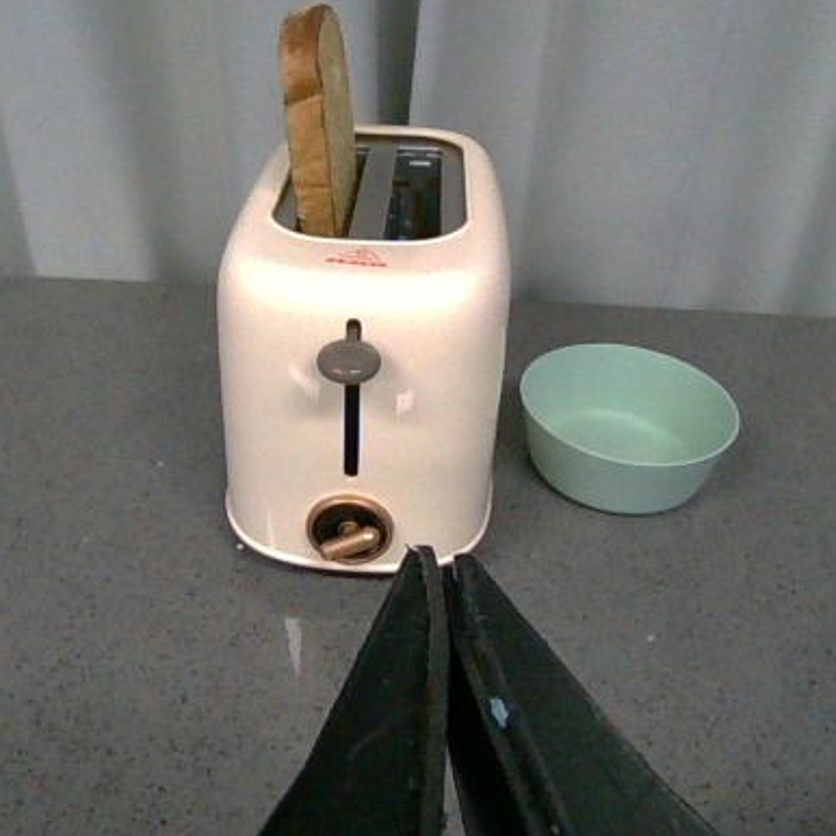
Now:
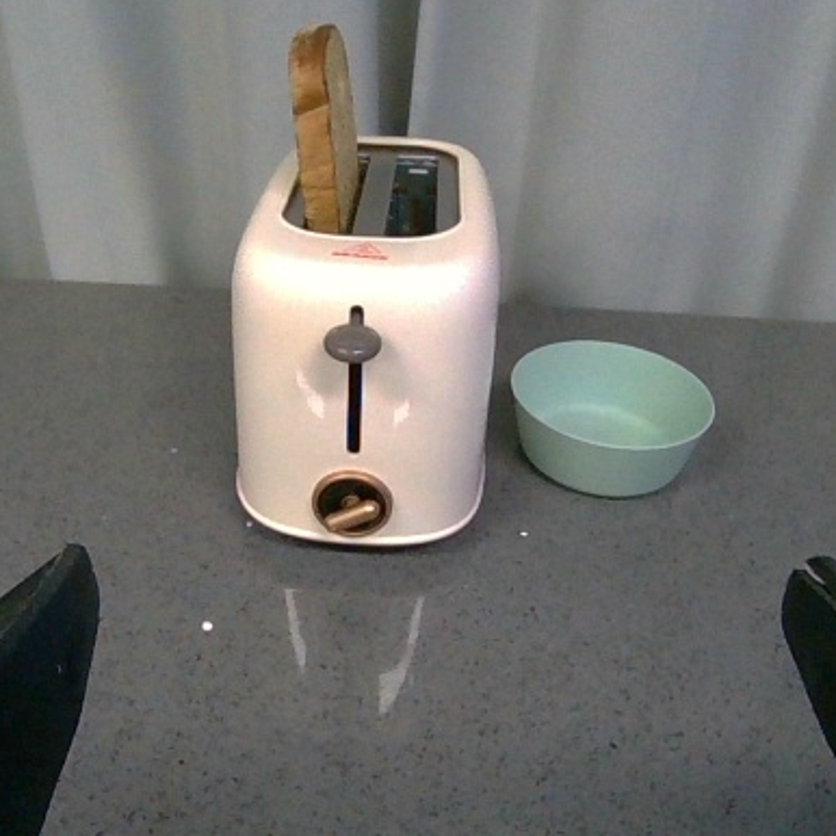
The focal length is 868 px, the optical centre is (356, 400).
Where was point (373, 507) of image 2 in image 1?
[372, 535]
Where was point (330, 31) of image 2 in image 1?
[323, 12]
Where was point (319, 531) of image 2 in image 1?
[314, 558]
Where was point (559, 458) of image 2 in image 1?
[571, 472]
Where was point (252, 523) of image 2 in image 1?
[243, 546]
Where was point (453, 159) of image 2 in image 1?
[458, 150]
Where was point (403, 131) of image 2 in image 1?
[404, 118]
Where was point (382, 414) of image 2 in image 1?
[381, 435]
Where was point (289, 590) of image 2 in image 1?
[282, 621]
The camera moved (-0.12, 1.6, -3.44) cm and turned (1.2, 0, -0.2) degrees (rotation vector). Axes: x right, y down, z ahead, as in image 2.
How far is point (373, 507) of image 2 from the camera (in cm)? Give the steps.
Same point in image 1: (372, 535)
Lens distortion: small
Without the rotation = (372, 535) rotated by (-1.2, 0, 0.2) degrees = (372, 554)
Disparity in y = 554 − 507 = 47 px
Pixels from centre = 554 − 400 = 154 px
Depth = (focal length × move down − pixels from centre × move ahead) ÷ disparity = (868 × 1.6 − 154 × (-3.44)) ÷ 47 = (1388.8 − (-529.76)) ÷ 47 = 1918.56 ÷ 47 = 40.8 cm
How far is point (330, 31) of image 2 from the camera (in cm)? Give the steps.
Same point in image 1: (323, 12)
Lens distortion: small
Without the rotation = (323, 12) rotated by (-1.2, 0, 0.2) degrees = (325, 34)
Disparity in x = 325 − 330 = -5 px, too small to triangulate
Depth ≈ 43.5 cm
